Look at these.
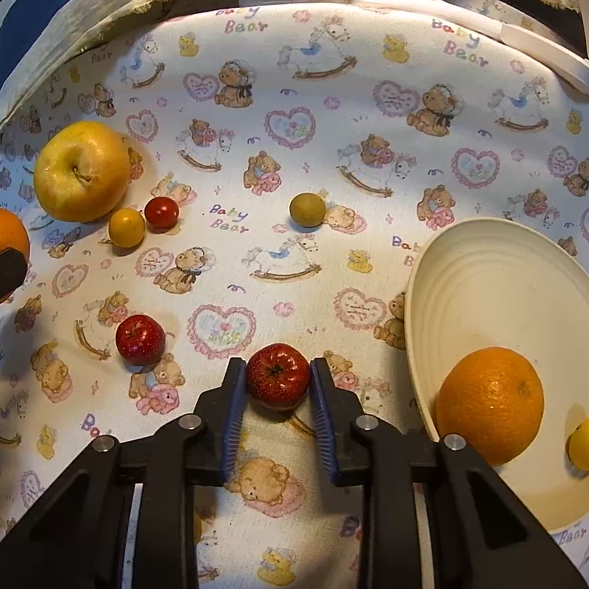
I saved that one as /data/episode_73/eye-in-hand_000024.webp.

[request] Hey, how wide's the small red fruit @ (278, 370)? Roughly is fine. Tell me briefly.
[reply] 3 centimeters or so.
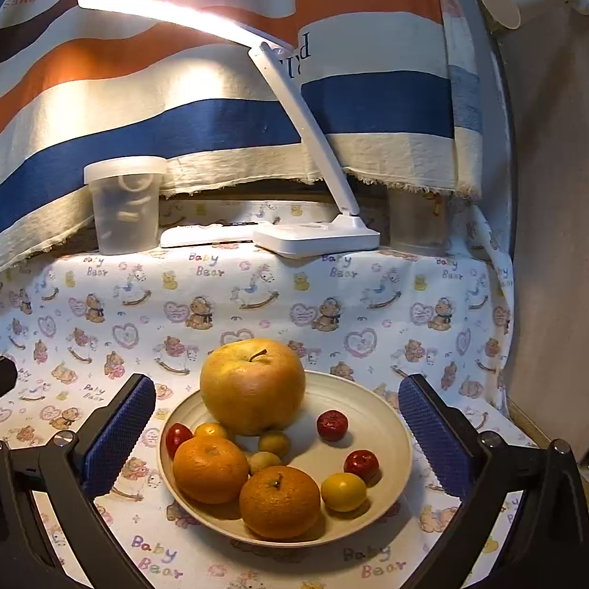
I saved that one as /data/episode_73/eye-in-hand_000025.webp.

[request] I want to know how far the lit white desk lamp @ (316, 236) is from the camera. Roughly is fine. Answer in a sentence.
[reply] The camera is 28 centimeters from the lit white desk lamp @ (316, 236).
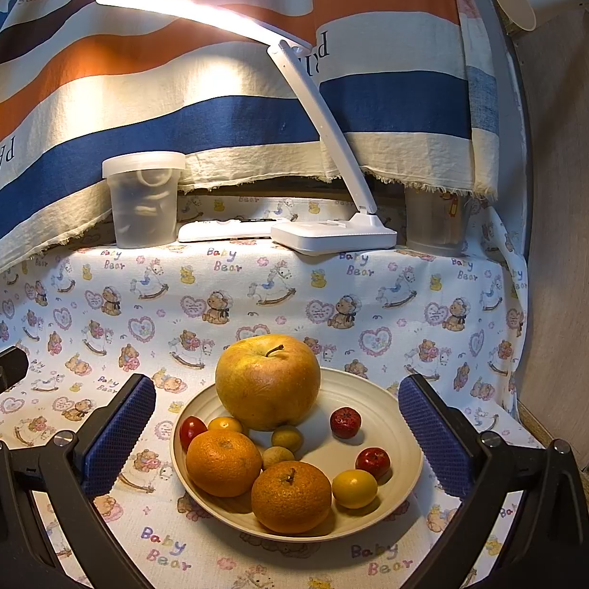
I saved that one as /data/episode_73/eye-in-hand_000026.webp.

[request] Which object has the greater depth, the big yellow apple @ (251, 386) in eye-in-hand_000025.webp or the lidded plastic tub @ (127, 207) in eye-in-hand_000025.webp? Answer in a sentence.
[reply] The lidded plastic tub is the more distant one.
